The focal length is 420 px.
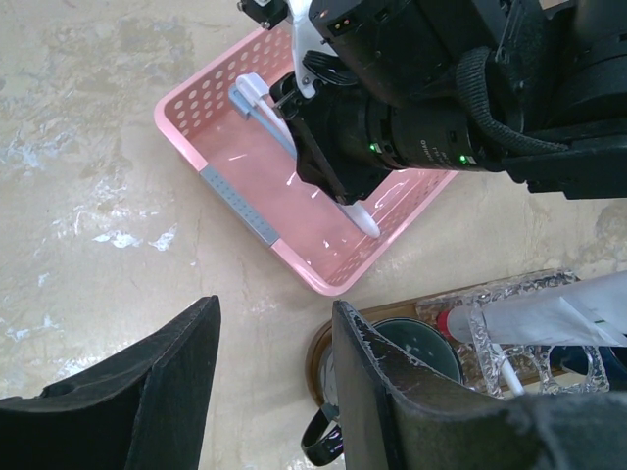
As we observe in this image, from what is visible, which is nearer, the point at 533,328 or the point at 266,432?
the point at 533,328

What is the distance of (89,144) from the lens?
391 mm

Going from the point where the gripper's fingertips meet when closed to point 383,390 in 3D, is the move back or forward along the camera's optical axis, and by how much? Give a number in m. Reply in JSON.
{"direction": "back", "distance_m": 0.075}

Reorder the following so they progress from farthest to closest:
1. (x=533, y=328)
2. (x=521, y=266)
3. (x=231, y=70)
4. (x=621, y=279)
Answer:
(x=521, y=266)
(x=231, y=70)
(x=533, y=328)
(x=621, y=279)

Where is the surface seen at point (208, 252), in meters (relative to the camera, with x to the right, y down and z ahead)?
(-0.099, 0.016, 0.392)

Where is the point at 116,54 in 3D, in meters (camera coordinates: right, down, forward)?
(-0.200, -0.183, 0.417)

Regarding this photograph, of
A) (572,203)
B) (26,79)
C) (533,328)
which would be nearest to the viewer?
(533,328)

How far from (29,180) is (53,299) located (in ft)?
0.366

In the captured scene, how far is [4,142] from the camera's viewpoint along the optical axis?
0.375 metres

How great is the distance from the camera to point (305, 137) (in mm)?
274

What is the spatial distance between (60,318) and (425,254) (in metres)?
0.348

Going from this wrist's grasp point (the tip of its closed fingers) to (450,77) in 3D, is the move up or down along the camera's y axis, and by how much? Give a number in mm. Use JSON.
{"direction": "up", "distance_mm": 91}

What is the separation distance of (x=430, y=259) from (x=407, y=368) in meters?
0.368

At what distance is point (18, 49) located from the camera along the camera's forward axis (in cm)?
39.7

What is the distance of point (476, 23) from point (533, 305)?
185mm

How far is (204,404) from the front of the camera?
12.2 cm

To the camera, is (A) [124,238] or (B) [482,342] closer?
(B) [482,342]

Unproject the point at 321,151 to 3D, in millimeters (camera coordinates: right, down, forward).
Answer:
(5, -54, 274)

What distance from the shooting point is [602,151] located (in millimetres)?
153

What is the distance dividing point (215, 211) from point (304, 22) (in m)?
0.213

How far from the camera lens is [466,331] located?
329 mm

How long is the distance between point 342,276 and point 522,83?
0.226 m

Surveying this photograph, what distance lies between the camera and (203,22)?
446 mm

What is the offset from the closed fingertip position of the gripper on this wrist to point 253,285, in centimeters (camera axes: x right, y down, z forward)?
(-4.3, 2.2, 24.7)

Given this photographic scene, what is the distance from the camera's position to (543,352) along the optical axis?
1.060ft

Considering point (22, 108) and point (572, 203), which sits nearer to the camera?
point (22, 108)

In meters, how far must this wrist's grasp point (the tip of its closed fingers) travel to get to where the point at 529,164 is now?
0.118
